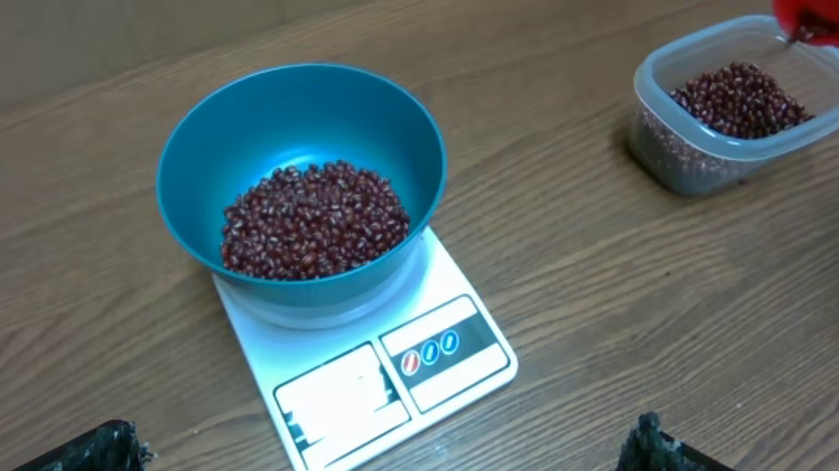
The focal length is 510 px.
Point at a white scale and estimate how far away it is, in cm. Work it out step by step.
Location: (374, 364)
Endpoints: (259, 384), (472, 289)
Size in pixels = sqrt((472 - 259)^2 + (384 - 289)^2) = 233 px
Real size: about 15.0 cm
Depth = focal length * real size / size in pixels = 510 * 15.0 / 233 = 32.8 cm
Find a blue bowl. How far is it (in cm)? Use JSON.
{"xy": [301, 115], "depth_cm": 35.7}
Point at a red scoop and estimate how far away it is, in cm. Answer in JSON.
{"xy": [824, 17], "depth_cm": 32.3}
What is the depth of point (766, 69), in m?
0.424
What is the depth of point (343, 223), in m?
0.326
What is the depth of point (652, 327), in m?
0.350
